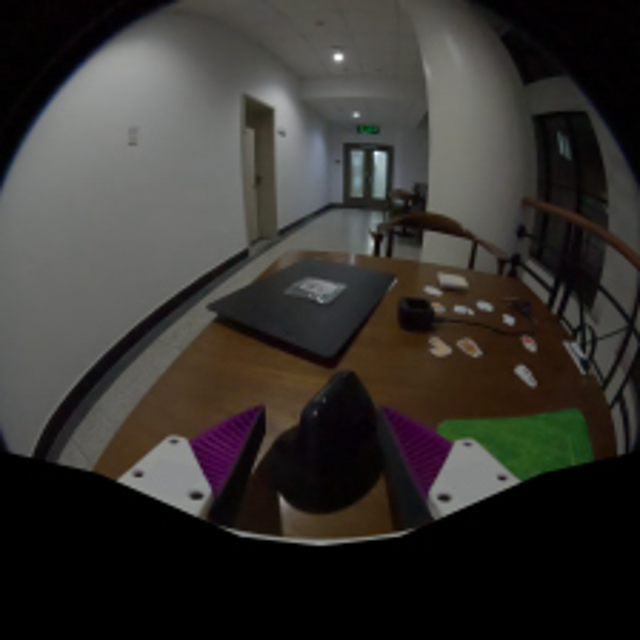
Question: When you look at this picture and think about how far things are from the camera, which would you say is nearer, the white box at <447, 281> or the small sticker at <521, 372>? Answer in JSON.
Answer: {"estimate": "small sticker"}

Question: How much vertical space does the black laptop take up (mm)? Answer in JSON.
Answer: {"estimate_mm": 19}

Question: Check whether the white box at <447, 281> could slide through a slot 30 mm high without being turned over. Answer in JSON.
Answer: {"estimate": true}

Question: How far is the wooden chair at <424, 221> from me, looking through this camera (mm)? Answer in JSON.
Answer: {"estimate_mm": 1113}

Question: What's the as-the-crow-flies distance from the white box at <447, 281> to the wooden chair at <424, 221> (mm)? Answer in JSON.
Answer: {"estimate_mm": 805}

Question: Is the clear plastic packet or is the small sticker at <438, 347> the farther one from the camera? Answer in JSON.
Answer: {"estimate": "clear plastic packet"}

